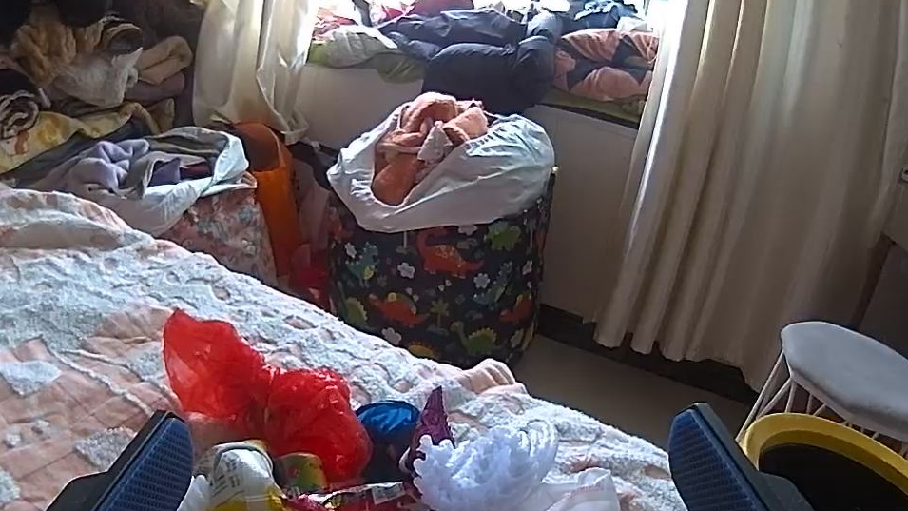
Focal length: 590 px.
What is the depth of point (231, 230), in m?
1.411
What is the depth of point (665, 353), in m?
1.388
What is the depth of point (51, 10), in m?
1.254
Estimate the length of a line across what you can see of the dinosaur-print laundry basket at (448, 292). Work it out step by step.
Actual span ≈ 51.3 cm
Edge pixels: (330, 281), (543, 267)
Span in the image = √((543 − 330)² + (281 − 267)²) = 213 px
